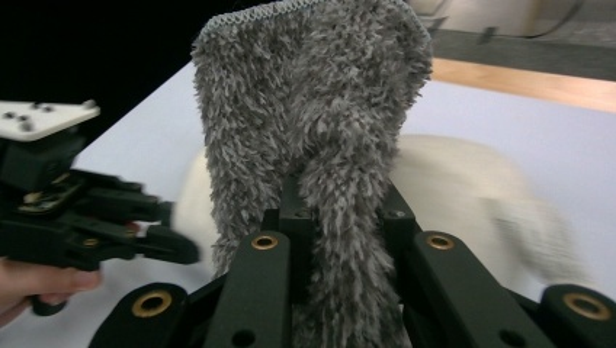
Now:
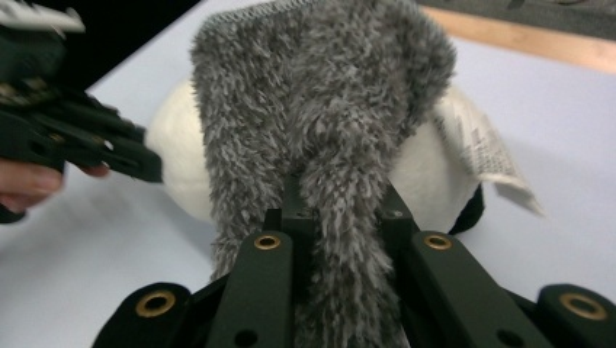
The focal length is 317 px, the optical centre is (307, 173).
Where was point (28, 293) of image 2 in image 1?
out of view
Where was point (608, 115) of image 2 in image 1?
[566, 141]
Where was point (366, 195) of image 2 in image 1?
moved
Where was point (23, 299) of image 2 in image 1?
out of view
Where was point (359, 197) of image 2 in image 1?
moved
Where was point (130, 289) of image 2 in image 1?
hidden
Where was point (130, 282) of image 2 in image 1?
hidden
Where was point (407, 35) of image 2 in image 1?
moved
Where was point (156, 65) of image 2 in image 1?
[152, 120]
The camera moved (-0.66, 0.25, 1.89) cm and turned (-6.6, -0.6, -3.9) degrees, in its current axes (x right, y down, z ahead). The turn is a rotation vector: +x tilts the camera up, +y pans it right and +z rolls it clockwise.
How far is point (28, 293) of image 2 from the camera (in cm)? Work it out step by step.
In image 1: out of view, so can't triangulate
Depth ≈ 29.0 cm
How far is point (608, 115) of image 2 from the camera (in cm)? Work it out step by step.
In image 1: (566, 141)
Lens distortion: small
Without the rotation = (566, 141) rotated by (6.6, 0.6, 3.9) degrees = (579, 122)
Disparity in x = 579 − 608 = -29 px
Pixels from centre = 579 − 307 = 272 px
Depth = (focal length × move right − pixels from centre × move ahead) / disparity = (317 × (-0.66) − 272 × 1.89) / (-29) = (-209.22 − 514.08) / (-29) = -723.3 / (-29) = 24.9 cm
